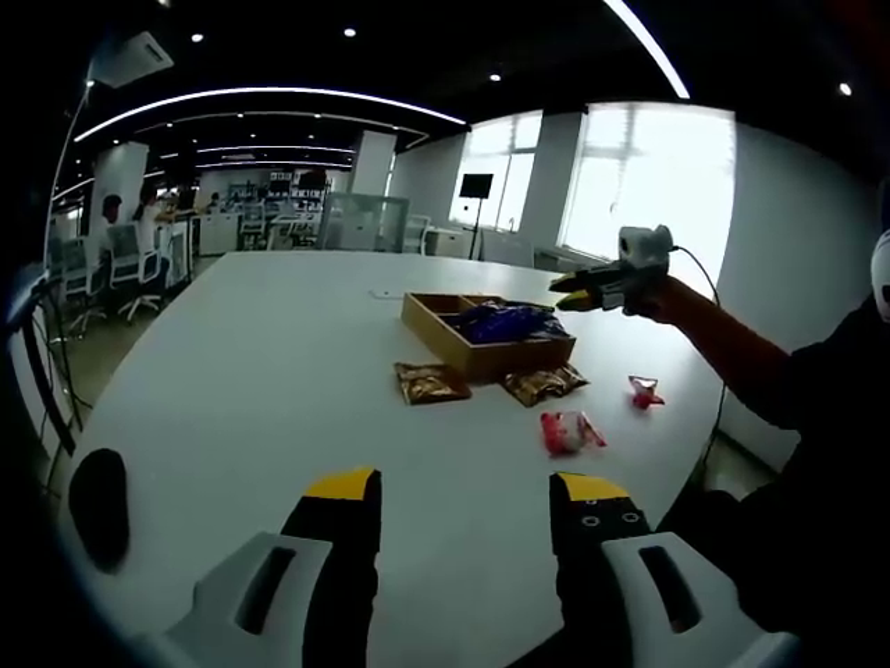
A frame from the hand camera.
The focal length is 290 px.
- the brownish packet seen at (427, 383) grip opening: 7.2 centimetres
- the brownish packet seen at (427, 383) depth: 30.5 centimetres
